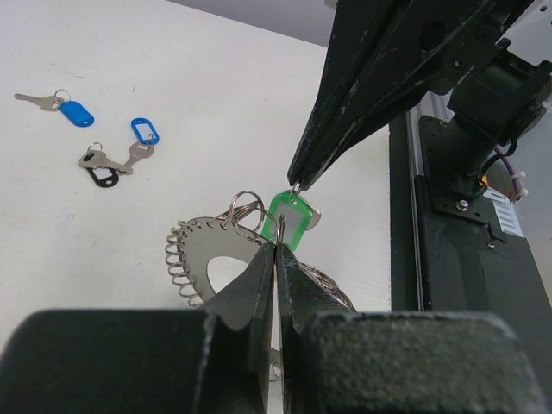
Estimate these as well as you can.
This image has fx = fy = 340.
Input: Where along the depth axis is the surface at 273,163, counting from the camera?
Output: Roughly 39.6 cm from the viewpoint.
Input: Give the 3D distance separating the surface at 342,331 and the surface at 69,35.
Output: Roughly 59.7 cm in a straight line.
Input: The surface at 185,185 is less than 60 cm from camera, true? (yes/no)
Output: yes
